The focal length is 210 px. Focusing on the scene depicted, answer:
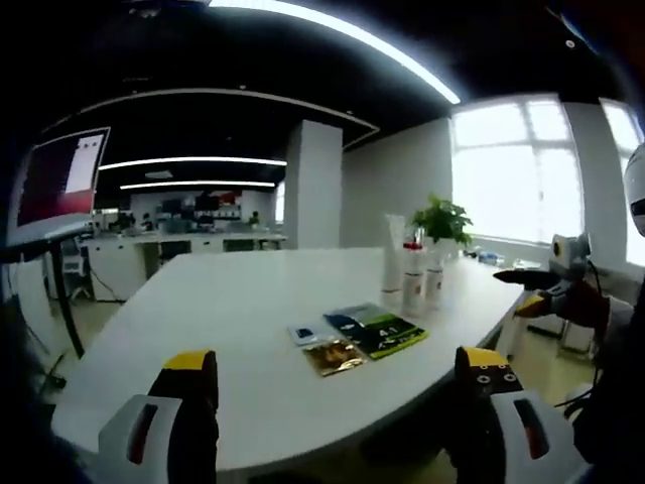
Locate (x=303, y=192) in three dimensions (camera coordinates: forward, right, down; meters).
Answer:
(3.057, -0.423, -0.919)

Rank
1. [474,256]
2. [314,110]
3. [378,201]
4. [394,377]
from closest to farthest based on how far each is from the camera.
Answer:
[394,377] < [474,256] < [314,110] < [378,201]

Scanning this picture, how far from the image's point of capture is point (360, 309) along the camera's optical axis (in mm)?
403

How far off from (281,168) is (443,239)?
523.8 cm

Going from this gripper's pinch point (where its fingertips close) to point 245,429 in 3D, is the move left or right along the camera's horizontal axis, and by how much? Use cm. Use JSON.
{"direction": "left", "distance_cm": 6.9}

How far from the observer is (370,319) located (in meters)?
0.356

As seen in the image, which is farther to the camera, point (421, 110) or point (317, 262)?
point (421, 110)

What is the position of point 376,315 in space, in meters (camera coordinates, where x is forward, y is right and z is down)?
(0.372, 0.079, 0.110)

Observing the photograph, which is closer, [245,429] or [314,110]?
[245,429]

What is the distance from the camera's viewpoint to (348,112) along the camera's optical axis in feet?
8.837

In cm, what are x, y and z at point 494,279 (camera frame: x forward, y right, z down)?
(65.2, 62.6, 9.8)

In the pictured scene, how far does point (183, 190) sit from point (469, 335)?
6.421 m

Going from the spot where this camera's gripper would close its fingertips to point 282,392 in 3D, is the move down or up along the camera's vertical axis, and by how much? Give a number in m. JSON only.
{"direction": "down", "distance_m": 0.086}

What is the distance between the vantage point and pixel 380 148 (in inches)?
132.31

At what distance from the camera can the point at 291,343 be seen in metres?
0.275

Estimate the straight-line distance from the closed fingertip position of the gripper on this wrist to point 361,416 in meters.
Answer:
0.101

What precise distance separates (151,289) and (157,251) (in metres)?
2.874

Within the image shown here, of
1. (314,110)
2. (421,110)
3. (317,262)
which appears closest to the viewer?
(317,262)

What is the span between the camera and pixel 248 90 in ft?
6.475

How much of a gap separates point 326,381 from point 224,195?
19.035ft

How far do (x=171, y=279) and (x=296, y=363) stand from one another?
49.4 centimetres

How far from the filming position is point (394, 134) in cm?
303.2

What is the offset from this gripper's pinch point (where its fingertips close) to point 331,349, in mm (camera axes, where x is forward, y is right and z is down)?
(138, 1, 74)

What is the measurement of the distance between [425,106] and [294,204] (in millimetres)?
2499

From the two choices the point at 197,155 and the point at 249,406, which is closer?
the point at 249,406

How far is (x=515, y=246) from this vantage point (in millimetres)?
1655

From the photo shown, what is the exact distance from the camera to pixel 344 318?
0.357 metres
